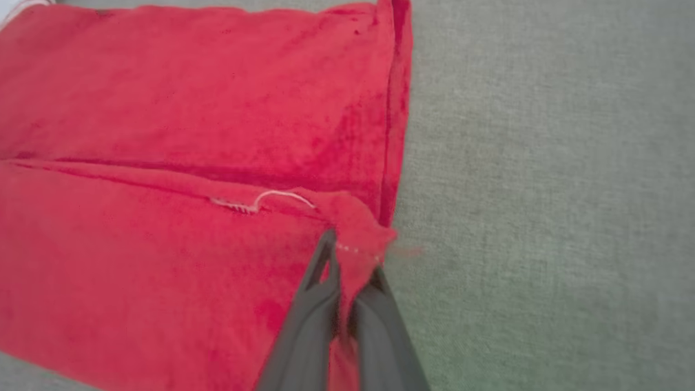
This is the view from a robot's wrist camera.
Input: Point 231,14: more than 9 centimetres from the lens or not? Reply YES or NO.
Output: YES
Input: The grey cushion at 589,137: more than 7 centimetres from the lens or not? Reply YES or NO.
Output: YES
Input: Point 305,124: more than 13 centimetres from the lens or not? Reply YES or NO.
Output: YES
